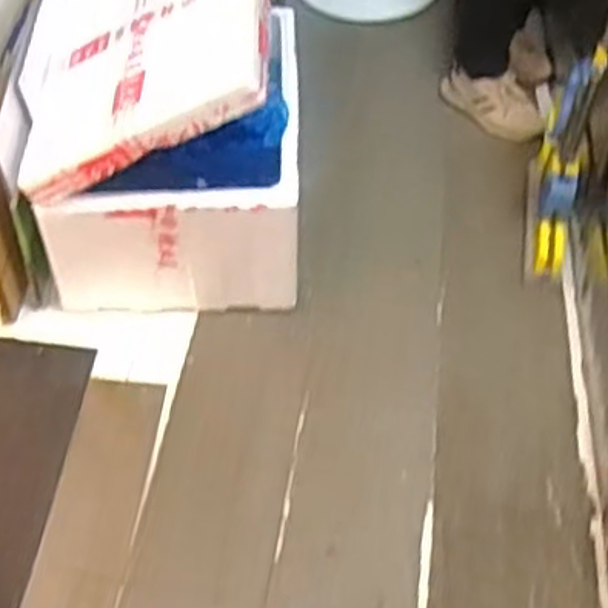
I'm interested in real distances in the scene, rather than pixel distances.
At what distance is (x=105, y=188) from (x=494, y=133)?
0.967 meters

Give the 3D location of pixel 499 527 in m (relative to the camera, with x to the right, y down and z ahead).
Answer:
(0.302, 0.348, 1.510)

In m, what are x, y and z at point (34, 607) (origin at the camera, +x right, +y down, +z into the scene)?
(-0.404, 0.454, 1.388)

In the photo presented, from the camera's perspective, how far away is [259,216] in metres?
1.576

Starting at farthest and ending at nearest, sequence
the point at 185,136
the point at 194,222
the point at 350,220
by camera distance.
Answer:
the point at 350,220, the point at 194,222, the point at 185,136

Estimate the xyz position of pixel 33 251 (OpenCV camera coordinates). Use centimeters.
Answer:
(-49.1, -9.5, 165.9)

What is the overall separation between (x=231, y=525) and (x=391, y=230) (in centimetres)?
72.6

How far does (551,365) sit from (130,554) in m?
0.815

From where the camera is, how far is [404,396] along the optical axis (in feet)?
5.418

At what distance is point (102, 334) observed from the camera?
1727 mm

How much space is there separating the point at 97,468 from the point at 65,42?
80.3cm

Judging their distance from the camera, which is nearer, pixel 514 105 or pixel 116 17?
pixel 116 17

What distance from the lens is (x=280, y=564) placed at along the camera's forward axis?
1.451 metres

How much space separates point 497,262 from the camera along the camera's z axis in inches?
73.13

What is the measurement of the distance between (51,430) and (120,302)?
0.305 metres

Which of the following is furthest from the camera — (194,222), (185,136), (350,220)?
(350,220)

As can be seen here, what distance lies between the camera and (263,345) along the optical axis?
1707 millimetres

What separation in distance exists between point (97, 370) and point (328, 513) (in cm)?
50.0

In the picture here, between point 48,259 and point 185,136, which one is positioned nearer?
point 185,136

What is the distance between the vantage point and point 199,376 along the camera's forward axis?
1665 mm

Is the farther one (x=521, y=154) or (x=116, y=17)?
(x=521, y=154)

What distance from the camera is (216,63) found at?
4.618ft

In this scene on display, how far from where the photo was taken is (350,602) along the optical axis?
142.3cm
